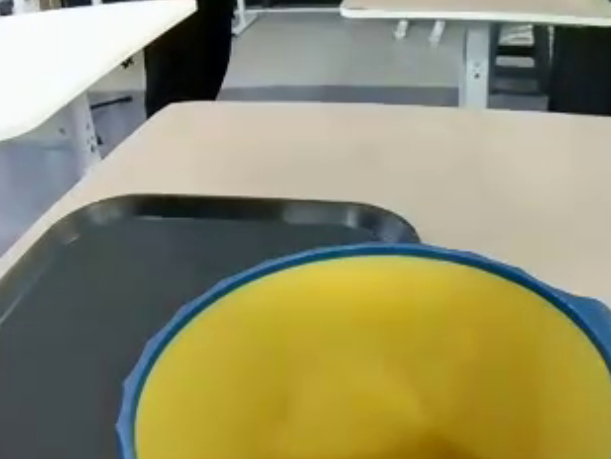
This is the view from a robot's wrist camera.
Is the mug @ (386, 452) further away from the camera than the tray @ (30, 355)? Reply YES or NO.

NO.

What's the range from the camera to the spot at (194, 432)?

123 millimeters.

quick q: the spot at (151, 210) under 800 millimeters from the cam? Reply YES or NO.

YES.

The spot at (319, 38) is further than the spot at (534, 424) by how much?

3747 millimeters.

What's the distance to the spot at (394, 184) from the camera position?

542 millimeters.

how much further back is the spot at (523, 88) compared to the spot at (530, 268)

2577 millimeters.

